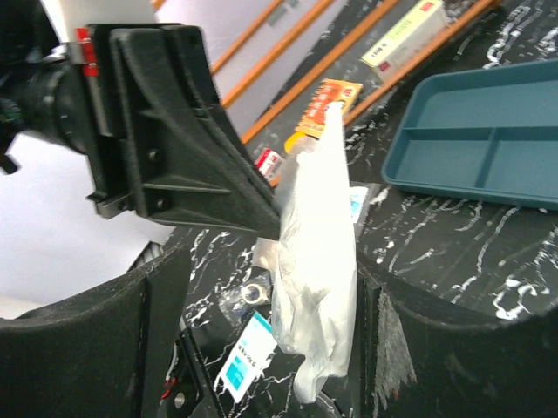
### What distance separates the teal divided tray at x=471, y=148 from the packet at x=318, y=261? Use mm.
around 329 millimetres

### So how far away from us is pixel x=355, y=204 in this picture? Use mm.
around 447 millimetres

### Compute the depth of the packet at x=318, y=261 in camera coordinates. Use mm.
around 132 millimetres

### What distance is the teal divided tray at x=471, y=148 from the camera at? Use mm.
around 378 millimetres

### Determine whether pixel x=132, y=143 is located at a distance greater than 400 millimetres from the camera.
nope

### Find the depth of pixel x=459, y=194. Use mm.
around 348 millimetres

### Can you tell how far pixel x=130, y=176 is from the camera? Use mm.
around 186 millimetres

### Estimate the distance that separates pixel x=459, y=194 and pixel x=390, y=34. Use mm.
around 256 millimetres

